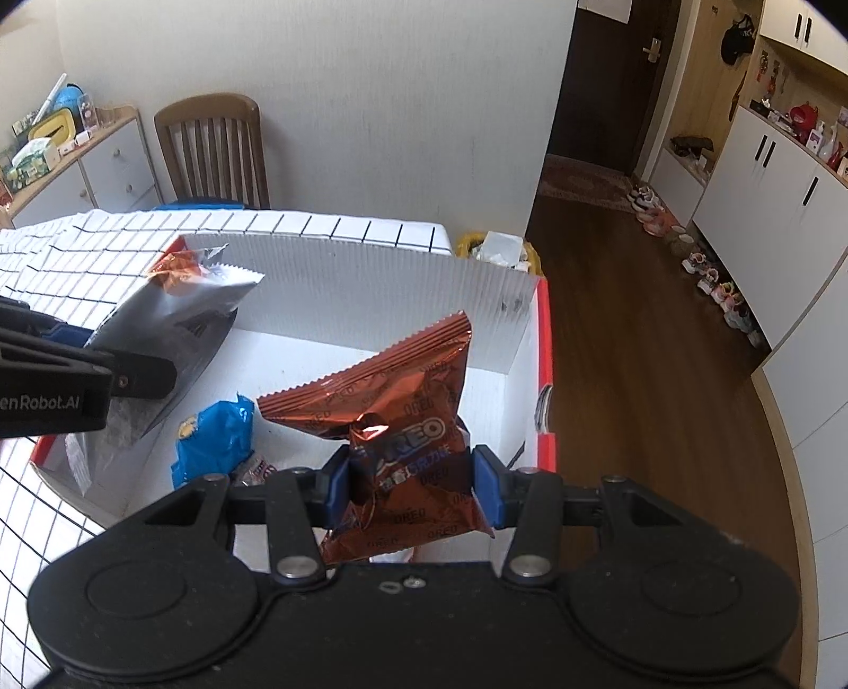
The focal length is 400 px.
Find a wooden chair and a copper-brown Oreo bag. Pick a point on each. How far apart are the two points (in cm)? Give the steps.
Wooden chair: at (211, 148), depth ≈ 98.8 cm
Copper-brown Oreo bag: at (392, 402), depth ≈ 12.6 cm
Offset across the image ≈ 93.1 cm
Depth offset = 98.8 − 12.6 = 86.2 cm
Distance = √(offset across the image² + depth offset²) = √(93.1² + 86.2²) = 126.9 cm
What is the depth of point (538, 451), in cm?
17.7
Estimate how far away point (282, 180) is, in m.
1.11
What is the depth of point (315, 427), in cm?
12.6
